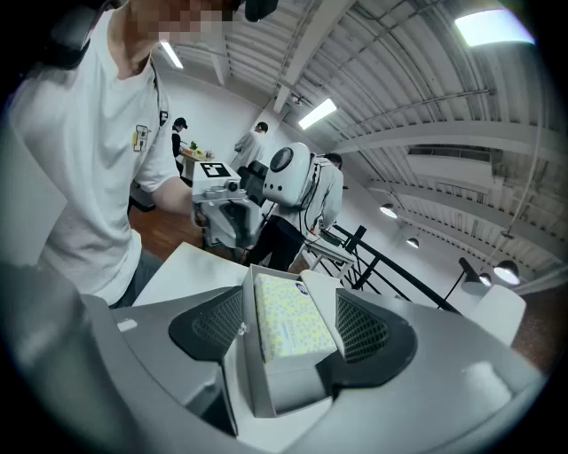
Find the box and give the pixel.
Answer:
(285, 389)

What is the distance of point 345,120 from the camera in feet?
7.302

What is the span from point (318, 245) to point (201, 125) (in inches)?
152.58

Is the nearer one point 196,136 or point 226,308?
point 226,308

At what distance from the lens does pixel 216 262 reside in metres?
0.282

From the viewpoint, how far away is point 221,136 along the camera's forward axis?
9.256 feet

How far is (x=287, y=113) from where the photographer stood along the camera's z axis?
2.810 metres

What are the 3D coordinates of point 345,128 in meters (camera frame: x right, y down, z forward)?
(1.348, -2.176, 2.475)

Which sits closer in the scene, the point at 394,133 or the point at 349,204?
the point at 394,133

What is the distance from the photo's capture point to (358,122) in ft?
6.831

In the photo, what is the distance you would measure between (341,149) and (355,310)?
3.816 metres

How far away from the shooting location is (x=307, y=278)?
11.63 inches

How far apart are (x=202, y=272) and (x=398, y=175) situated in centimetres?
417.1

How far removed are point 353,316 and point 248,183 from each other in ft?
5.831

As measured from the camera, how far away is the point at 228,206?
0.218 metres

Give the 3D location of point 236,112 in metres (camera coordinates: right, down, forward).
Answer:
(-1.225, -2.829, 2.660)

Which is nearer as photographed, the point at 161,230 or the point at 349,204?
the point at 161,230

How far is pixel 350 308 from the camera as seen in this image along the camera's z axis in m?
0.071
